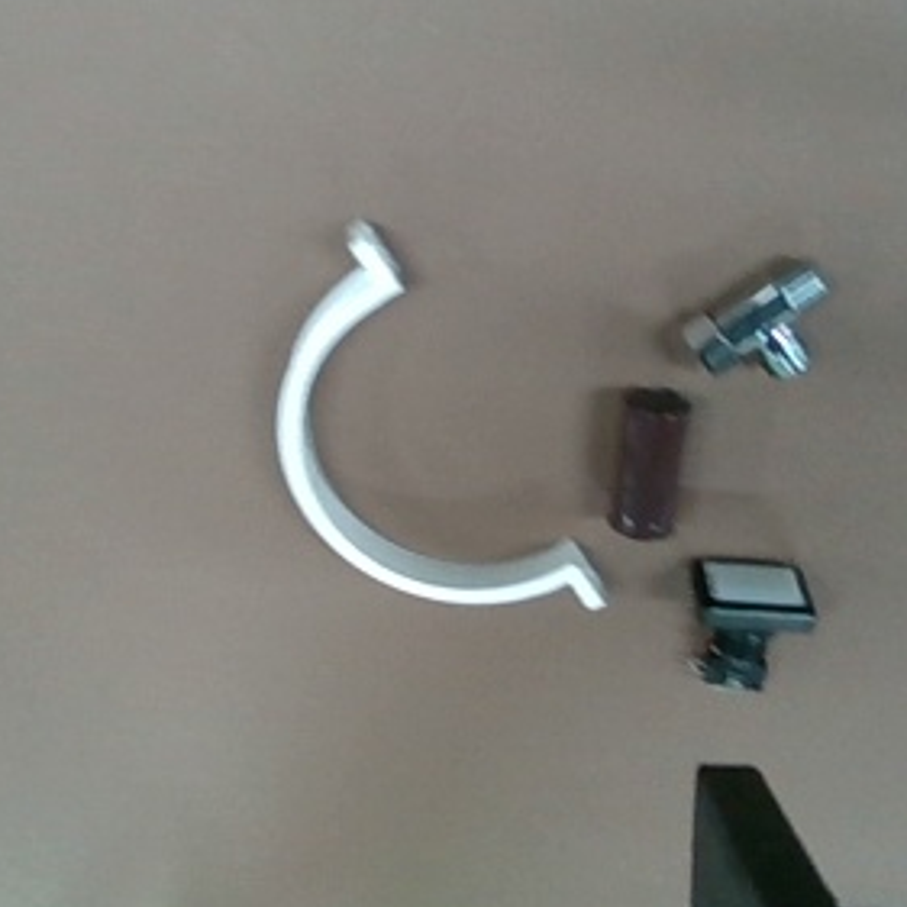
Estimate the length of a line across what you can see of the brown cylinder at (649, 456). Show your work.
Physical span ≈ 6.5 cm
Endpoints: (639, 538), (659, 388)
Span in the image = √((659 - 639)² + (538 - 388)²) = 151 px
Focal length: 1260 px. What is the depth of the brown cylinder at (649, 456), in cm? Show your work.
Depth = focal length · physical span / span in the image = 1260 · 6.5 / 151 = 54.2 cm
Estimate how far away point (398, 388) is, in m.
0.549
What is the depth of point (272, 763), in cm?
62.6
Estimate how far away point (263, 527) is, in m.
0.577
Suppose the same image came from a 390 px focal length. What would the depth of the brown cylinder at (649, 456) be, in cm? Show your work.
Depth = focal length · physical span / span in the image = 390 · 6.5 / 151 = 16.8 cm
